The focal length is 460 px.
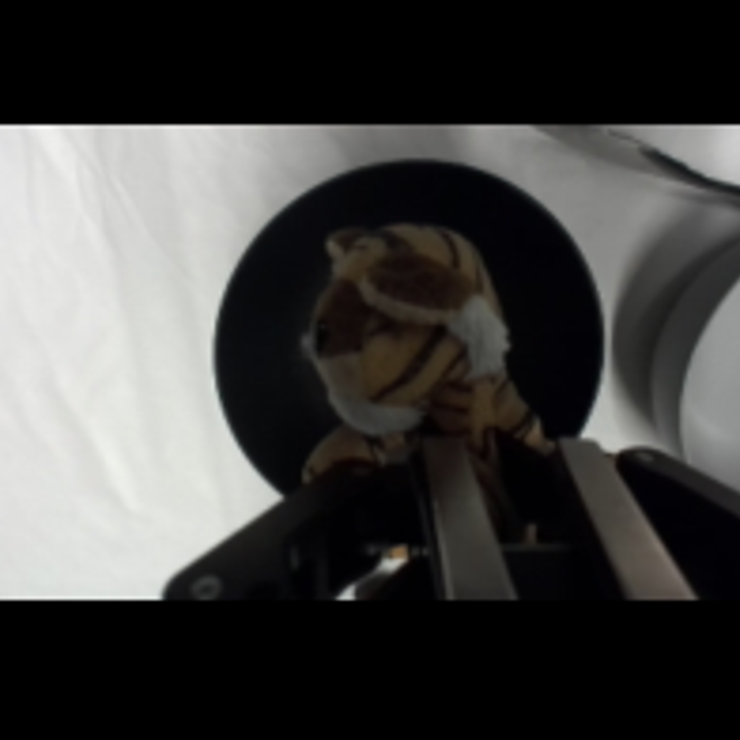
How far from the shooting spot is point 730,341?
0.265 m

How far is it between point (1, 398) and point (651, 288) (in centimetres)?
38.3

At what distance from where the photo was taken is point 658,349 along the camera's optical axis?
0.244 metres

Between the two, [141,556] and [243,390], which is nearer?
[243,390]

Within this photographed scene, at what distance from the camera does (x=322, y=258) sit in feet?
0.766

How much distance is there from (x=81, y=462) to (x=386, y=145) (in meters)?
0.261

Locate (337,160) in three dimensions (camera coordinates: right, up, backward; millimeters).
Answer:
(-17, 110, -239)

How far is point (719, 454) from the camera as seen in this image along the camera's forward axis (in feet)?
0.897

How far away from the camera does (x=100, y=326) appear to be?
0.851 ft

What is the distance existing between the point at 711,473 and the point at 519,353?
0.135m

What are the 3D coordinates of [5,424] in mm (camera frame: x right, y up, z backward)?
(-222, -33, -273)

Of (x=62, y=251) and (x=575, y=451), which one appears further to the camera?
(x=62, y=251)

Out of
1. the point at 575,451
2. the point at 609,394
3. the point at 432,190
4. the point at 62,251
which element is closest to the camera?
the point at 575,451

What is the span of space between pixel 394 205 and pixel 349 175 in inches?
1.37

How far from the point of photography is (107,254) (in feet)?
0.818

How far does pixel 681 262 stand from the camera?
254mm

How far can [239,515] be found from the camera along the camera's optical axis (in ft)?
0.956

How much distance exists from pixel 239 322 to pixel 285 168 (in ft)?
0.301

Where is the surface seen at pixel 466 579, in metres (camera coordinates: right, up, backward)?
(0.015, -0.034, -0.074)

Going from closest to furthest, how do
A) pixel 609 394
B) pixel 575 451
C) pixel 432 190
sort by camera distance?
pixel 575 451
pixel 432 190
pixel 609 394

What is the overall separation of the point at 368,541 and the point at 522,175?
0.695ft

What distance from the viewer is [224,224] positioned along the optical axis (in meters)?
0.246

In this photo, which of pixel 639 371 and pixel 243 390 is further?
pixel 639 371
